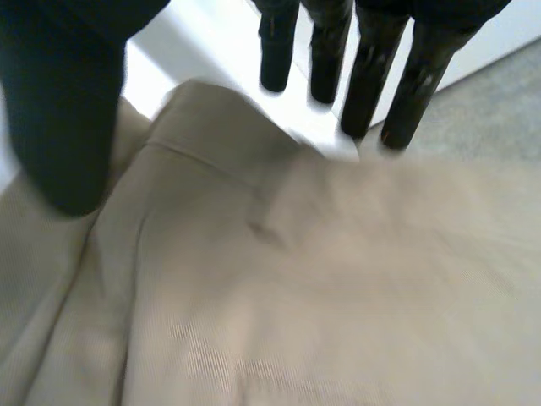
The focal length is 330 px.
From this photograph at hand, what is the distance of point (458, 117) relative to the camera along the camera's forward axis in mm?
711

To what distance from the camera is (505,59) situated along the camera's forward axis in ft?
2.306

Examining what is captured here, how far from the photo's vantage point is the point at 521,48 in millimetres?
688

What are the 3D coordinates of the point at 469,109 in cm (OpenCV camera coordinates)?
(43.0, -19.3, 70.4)

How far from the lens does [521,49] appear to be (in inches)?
27.10

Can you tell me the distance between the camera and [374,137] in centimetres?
83.2

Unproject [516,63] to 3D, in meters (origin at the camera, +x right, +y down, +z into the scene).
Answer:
(0.518, -0.286, 0.688)

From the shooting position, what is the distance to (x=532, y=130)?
602 millimetres

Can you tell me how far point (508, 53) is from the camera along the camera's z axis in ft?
2.282

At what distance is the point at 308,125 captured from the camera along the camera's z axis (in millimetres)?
648

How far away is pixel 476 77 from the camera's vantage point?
28.78 inches
